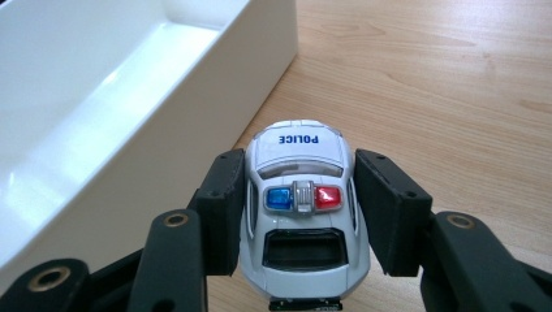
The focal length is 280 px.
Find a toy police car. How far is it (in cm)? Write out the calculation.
Pixel: (303, 243)
Endpoints: (244, 214), (361, 214)
Size in pixels = 361 - 244 = 117 px
True size: about 3.7 cm
Distance from the camera = focal length * true size / size in pixels = 280 * 3.7 / 117 = 8.9 cm
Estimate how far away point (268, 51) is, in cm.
21.3
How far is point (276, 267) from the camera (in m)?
0.081
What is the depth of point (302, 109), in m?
0.231
